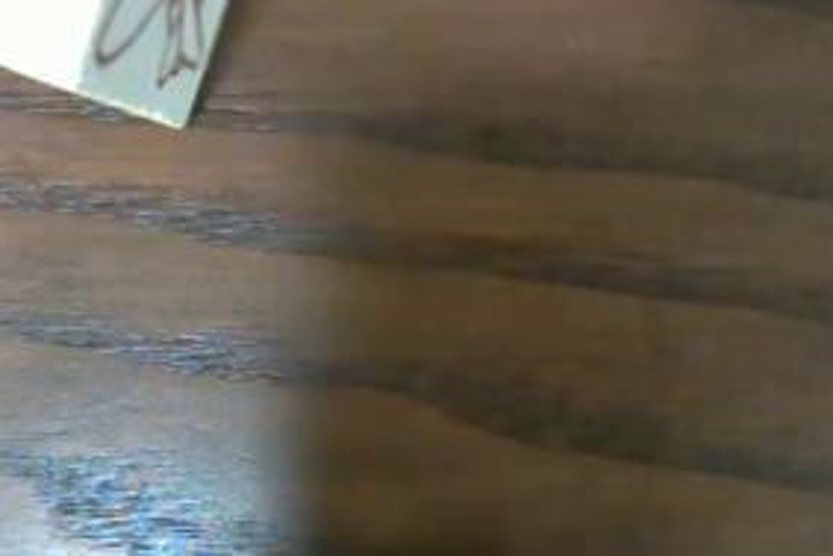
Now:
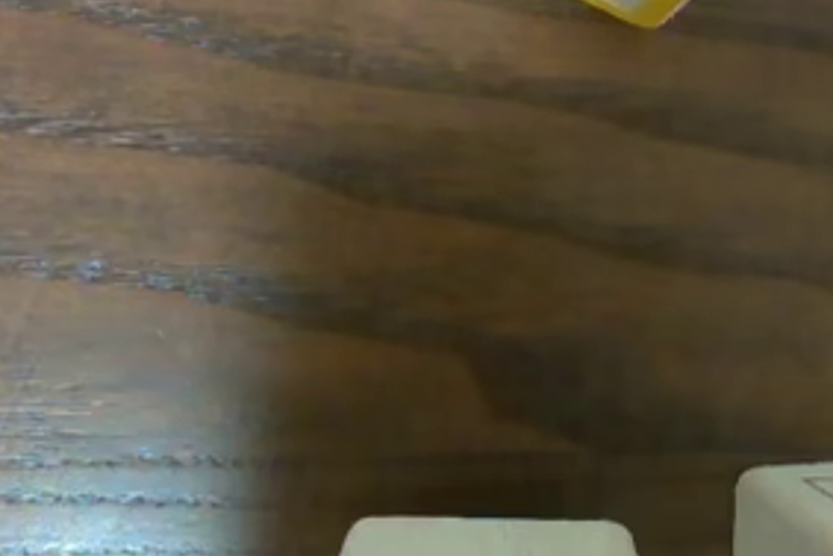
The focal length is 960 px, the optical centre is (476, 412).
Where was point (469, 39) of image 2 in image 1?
out of view
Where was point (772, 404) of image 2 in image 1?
[368, 521]
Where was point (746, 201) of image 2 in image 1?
[316, 305]
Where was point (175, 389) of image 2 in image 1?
out of view
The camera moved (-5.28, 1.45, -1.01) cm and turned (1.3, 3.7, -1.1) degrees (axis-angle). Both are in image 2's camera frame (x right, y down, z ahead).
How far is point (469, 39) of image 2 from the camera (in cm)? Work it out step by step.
Match in image 1: out of view, so can't triangulate
Depth by eye ≈ 10.2 cm
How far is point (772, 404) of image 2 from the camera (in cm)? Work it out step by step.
Match in image 1: (368, 521)
Lens distortion: small
With the camera's turn undone = (368, 521) rotated by (-1.3, -3.7, 1.1) degrees = (302, 542)
Disparity in x = 302 - 772 = -470 px
Pixels from centre = 302 - 476 = -174 px
Depth = (focal length × move right - pixels from centre × move ahead) / disparity = (960 × (-5.28) - (-174) × (-1.01)) / (-470) = (-5068.8 - 175.74) / (-470) = -5244.54 / (-470) = 11.2 cm
